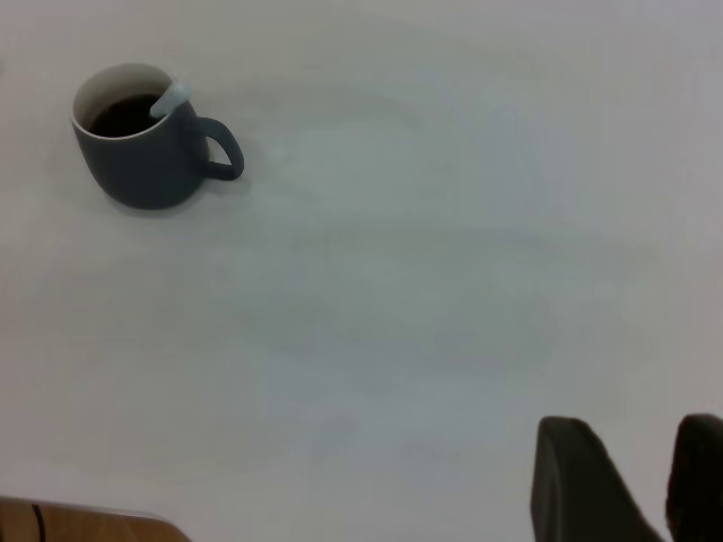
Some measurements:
(1) Measure the width of the cup at (141, 169) from the image. Report lengths in centimetres.
Solution: 9.4 centimeters
